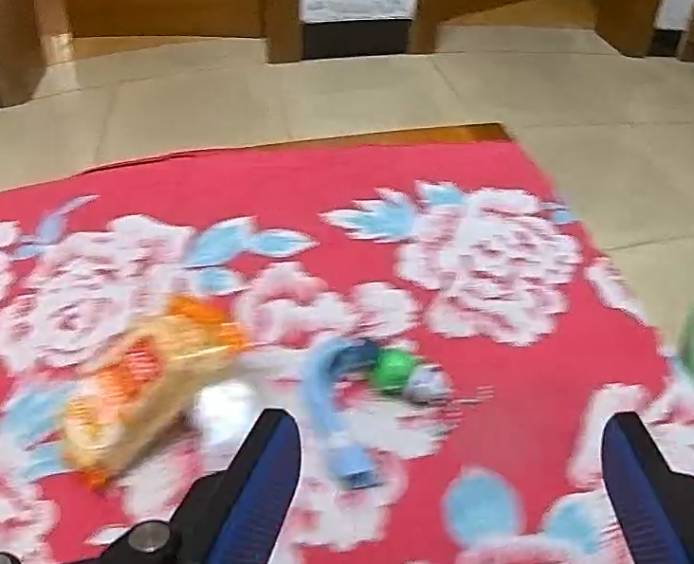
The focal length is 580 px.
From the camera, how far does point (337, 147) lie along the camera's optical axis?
420 mm

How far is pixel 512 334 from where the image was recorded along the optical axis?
30.1cm

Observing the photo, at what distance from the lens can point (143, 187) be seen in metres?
0.386

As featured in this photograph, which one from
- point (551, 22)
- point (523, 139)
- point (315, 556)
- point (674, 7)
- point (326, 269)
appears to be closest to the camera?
point (315, 556)

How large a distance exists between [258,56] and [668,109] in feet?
4.449

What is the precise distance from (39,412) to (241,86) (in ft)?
4.906

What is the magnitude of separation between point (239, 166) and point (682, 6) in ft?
7.187

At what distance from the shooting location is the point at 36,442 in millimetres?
250

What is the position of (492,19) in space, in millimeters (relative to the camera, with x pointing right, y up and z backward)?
(541, 1037, -2076)

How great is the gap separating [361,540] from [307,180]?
0.800 feet

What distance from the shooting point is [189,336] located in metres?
0.242

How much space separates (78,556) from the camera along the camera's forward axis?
0.212 meters

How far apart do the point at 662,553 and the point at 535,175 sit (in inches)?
14.27

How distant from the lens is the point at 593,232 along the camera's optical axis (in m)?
1.203

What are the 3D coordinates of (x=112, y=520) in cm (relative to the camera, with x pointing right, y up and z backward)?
(-10.6, -10.2, -22.6)

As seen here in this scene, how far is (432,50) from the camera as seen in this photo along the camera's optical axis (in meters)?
1.808

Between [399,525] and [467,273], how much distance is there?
157mm

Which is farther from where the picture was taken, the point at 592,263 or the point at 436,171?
the point at 436,171

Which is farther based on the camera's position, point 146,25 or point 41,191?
point 146,25

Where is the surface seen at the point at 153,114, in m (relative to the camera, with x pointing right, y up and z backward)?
(-0.551, 0.453, -1.510)

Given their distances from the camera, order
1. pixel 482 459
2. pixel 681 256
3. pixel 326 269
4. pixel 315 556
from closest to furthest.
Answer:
1. pixel 315 556
2. pixel 482 459
3. pixel 326 269
4. pixel 681 256

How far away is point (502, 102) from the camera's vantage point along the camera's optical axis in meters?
1.592
